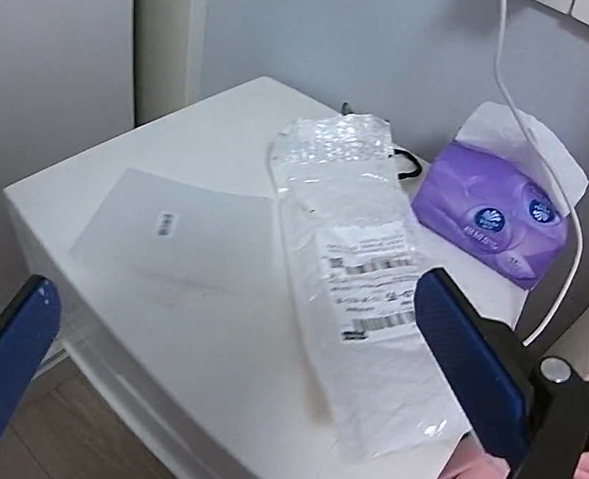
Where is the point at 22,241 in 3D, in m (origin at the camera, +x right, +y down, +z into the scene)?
(-0.240, 0.011, 0.342)

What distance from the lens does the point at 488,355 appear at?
0.275ft

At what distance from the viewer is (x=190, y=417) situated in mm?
230

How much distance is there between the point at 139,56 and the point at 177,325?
47.1 cm

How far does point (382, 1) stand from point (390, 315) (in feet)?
0.983

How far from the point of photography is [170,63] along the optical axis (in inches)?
21.68

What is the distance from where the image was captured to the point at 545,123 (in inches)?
14.12

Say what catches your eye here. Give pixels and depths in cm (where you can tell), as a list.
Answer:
- clear bubble-wrap mailer (356, 259)
- purple tissue pack (493, 214): 32.2 cm

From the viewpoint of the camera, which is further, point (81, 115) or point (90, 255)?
point (81, 115)

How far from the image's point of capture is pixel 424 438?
19.9 cm

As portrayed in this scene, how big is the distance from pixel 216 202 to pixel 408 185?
0.182 m

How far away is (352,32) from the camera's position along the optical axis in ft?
1.391

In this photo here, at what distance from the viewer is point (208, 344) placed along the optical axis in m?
0.262

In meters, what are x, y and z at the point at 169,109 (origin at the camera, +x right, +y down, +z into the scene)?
(-0.179, -0.186, 0.602)

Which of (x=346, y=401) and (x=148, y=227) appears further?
(x=148, y=227)

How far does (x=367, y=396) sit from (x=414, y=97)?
1.028 ft

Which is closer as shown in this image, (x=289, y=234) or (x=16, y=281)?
(x=289, y=234)

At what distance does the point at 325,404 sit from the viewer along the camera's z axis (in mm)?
248
